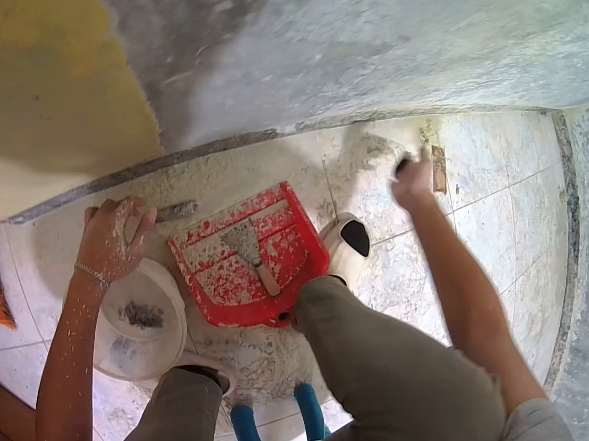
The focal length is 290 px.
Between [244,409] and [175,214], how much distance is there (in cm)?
50.5

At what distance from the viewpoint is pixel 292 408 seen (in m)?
0.63

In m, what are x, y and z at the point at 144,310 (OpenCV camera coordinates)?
(-0.289, 0.176, 0.482)

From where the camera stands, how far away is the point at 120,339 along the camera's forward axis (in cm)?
45.0

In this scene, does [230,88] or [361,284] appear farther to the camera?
[361,284]

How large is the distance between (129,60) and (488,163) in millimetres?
1046

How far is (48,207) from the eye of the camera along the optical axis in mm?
415

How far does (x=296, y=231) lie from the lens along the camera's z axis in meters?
0.62

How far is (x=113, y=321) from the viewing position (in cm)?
46.2

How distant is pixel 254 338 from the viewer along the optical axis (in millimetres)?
605

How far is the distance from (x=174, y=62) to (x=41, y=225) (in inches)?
21.39

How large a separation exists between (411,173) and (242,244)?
36.5 cm

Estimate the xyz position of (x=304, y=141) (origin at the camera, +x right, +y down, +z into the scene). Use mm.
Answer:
(23, -177, 623)

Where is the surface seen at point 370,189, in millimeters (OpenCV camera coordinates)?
(183, -75, 673)

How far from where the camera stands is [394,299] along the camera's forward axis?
711mm

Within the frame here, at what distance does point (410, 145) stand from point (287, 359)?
62.8 centimetres

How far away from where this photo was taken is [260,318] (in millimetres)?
520

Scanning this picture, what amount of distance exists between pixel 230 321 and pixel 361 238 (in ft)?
1.10

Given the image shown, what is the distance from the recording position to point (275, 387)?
2.035 ft
